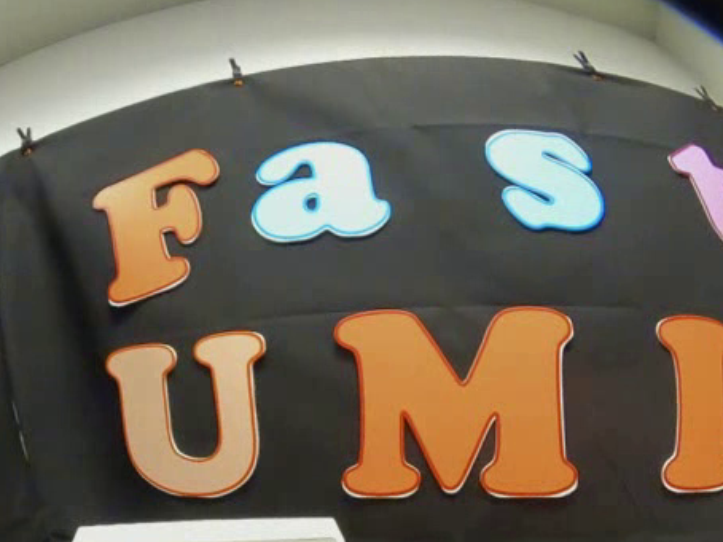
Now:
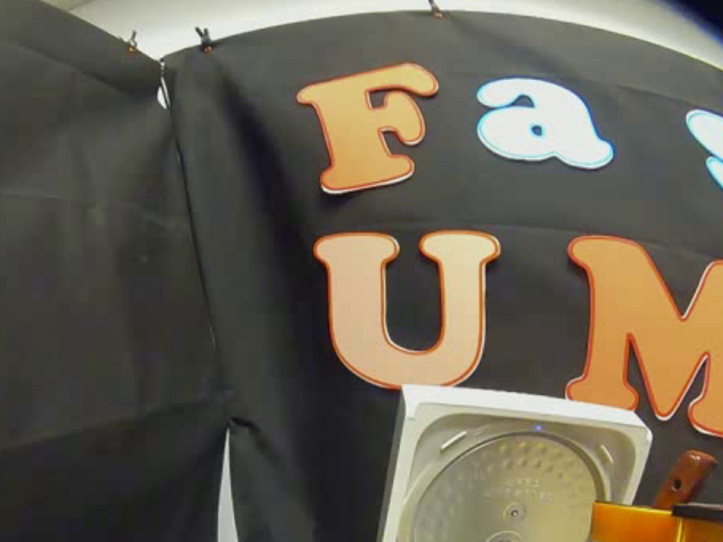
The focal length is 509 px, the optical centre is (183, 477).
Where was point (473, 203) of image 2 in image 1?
[246, 297]
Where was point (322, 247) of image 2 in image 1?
[112, 362]
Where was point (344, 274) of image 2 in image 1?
[132, 388]
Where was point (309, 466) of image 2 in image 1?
out of view
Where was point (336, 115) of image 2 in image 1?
[124, 219]
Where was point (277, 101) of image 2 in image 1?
[77, 208]
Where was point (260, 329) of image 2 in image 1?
[66, 442]
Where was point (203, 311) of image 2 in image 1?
[12, 429]
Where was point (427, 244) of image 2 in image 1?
[200, 350]
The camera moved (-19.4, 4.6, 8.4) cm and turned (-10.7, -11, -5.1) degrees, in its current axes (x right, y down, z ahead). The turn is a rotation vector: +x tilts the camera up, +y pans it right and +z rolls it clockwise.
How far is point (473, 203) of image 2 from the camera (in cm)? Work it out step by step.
In image 1: (246, 297)
Lens distortion: too large to triangulate
Depth by eye ≈ 63.8 cm
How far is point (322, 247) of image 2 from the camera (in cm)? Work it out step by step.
In image 1: (112, 362)
Lens distortion: too large to triangulate
Depth by eye ≈ 88.5 cm
